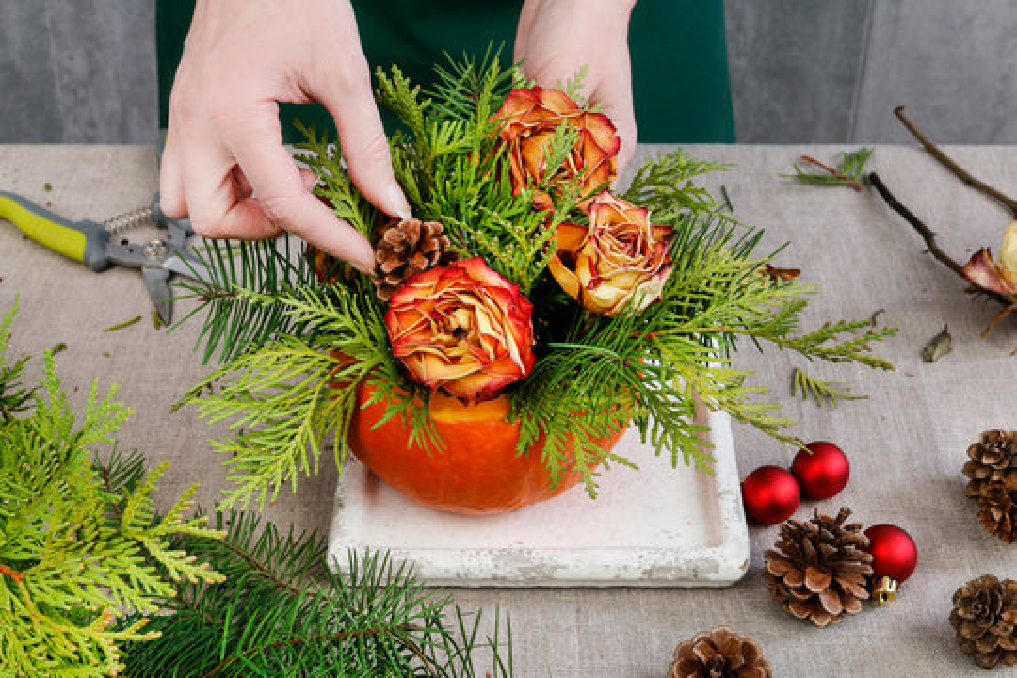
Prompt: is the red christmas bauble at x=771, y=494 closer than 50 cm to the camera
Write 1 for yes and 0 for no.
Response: 0

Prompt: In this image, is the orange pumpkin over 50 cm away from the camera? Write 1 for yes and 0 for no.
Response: 1

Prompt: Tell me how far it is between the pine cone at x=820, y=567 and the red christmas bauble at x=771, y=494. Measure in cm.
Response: Best guess: 5.1 cm.

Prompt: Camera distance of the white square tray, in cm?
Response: The white square tray sits about 86.0 cm away.

